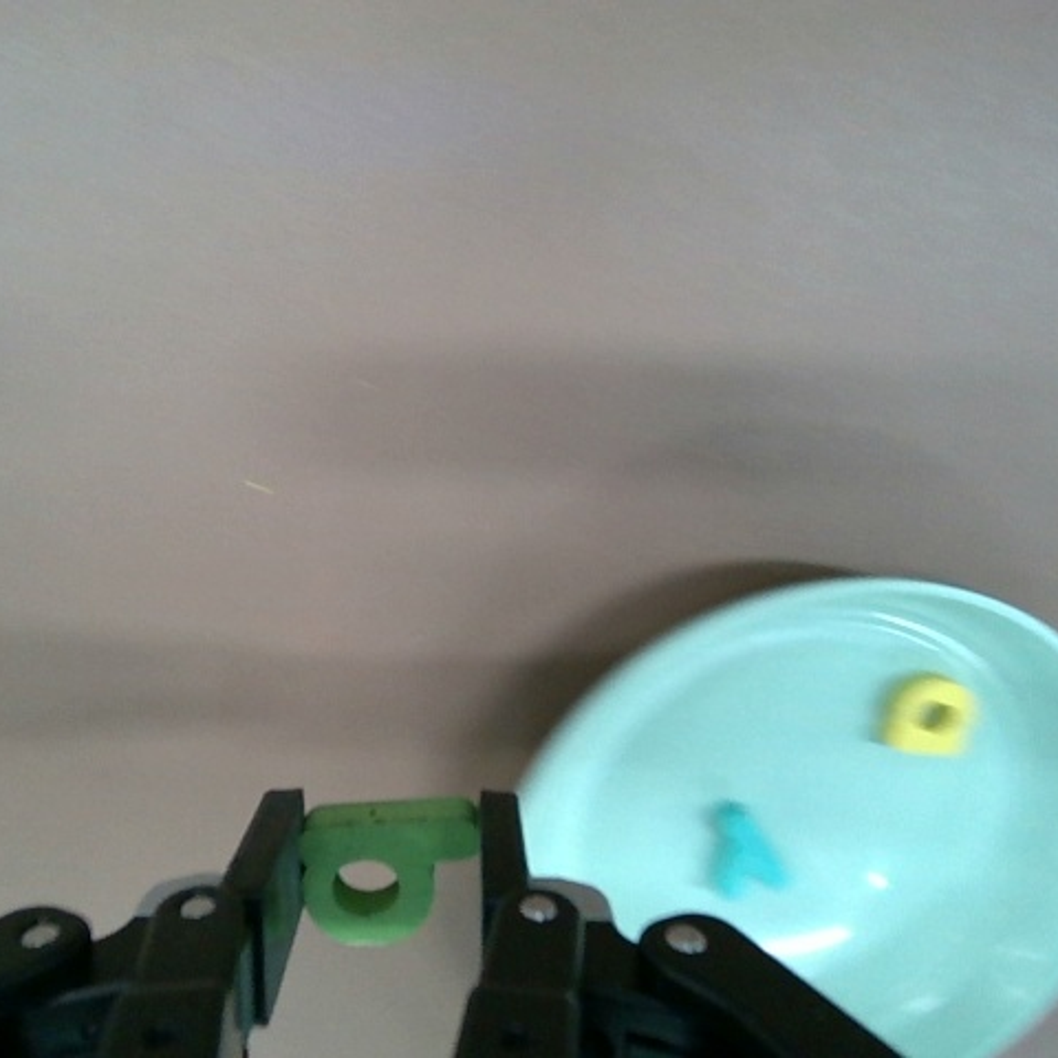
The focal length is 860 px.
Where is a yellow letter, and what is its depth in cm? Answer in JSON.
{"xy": [931, 715], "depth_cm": 26.2}
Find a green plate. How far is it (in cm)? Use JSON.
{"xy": [843, 794], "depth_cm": 27.2}
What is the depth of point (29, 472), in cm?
22.3
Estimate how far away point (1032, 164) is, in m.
0.221
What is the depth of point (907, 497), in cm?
24.7
